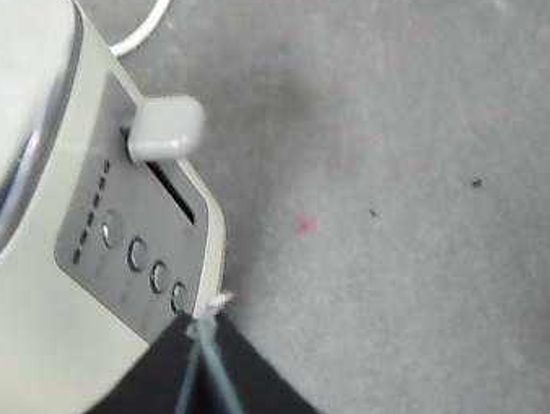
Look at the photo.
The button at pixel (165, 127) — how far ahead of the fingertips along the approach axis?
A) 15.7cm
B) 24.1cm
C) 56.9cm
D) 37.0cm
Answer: A
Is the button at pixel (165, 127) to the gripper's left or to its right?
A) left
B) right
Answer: A
